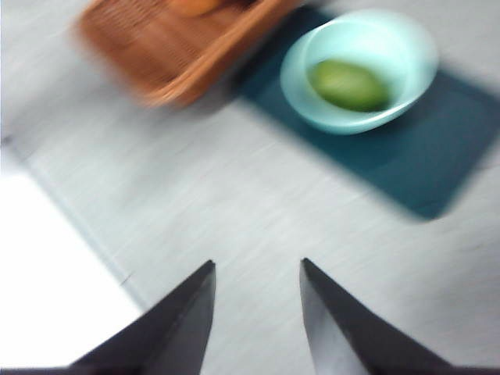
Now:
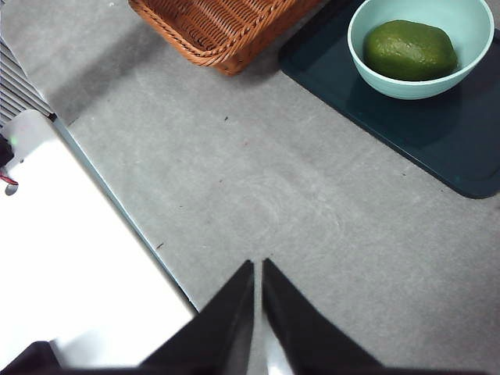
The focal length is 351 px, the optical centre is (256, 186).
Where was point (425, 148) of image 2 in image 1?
[370, 175]
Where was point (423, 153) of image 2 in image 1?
[369, 180]
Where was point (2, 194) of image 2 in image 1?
out of view
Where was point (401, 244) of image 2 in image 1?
[353, 268]
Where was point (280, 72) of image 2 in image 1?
[234, 102]
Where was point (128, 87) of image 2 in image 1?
[83, 119]
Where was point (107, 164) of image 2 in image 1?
[65, 201]
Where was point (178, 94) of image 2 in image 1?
[135, 126]
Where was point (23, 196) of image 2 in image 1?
out of view
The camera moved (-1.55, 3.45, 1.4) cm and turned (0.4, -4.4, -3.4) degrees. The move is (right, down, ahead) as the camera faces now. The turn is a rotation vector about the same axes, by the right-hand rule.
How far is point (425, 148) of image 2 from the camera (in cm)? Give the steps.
Same point in image 1: (370, 175)
Lens distortion: small
With the camera's turn undone = (370, 175) rotated by (-0.4, 4.4, 3.4) degrees = (401, 185)
Disparity in y = 185 - 148 = 37 px
Pixels from centre = 185 - 186 = -1 px
Depth = (focal length * move down - pixels from centre * move ahead) / disparity = (351 * 3.45 - (-1) * 1.4) / 37 = (1210.95 - (-1.4)) / 37 = 1212.35 / 37 = 32.8 cm
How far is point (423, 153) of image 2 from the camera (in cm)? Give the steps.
Same point in image 1: (369, 180)
Lens distortion: small
With the camera's turn undone = (369, 180) rotated by (-0.4, 4.4, 3.4) degrees = (400, 190)
Disparity in y = 190 - 153 = 37 px
Pixels from centre = 190 - 186 = 4 px
Depth = (focal length * move down - pixels from centre * move ahead) / disparity = (351 * 3.45 - 4 * 1.4) / 37 = (1210.95 - 5.6) / 37 = 1205.35 / 37 = 32.6 cm
